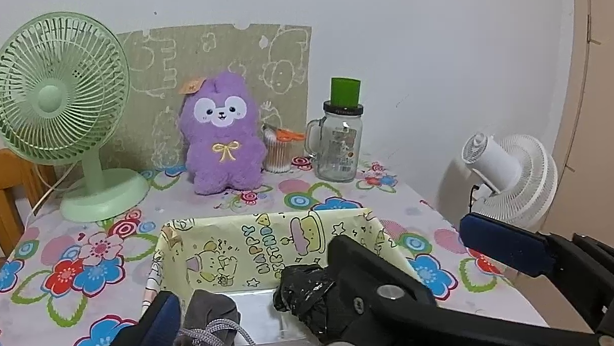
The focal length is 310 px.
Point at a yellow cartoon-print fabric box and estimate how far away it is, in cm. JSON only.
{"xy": [229, 255], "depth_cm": 28.4}
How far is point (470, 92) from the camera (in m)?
0.69
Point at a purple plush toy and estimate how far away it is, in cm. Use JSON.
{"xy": [218, 118], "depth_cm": 49.3}
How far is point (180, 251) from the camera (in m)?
0.27
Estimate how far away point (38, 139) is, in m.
0.31
